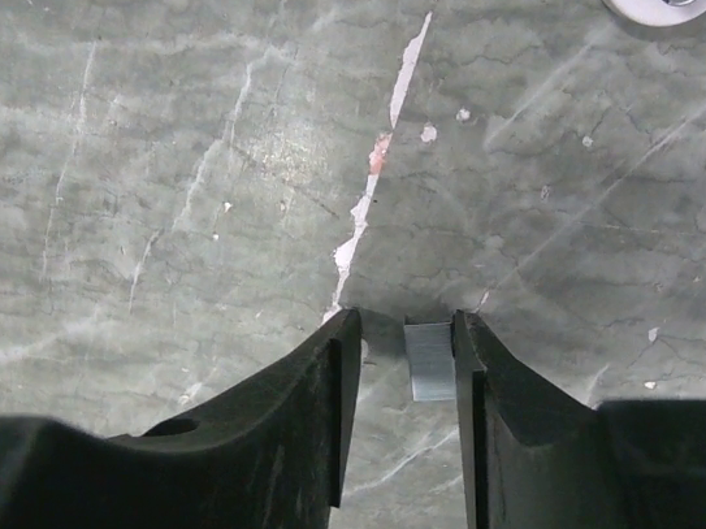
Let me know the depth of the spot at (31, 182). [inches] 5.8 in.
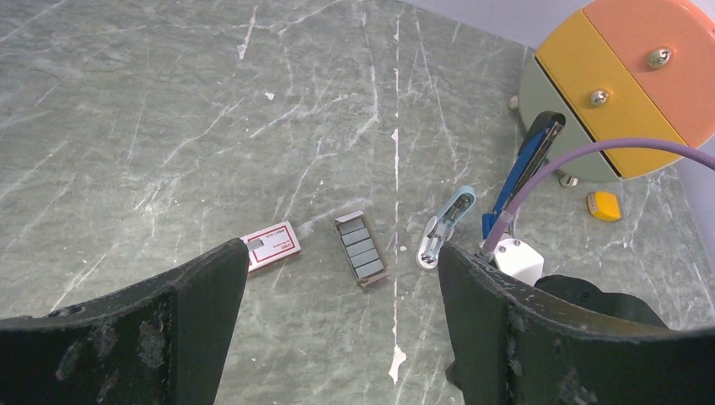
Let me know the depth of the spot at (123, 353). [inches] 2.7 in.
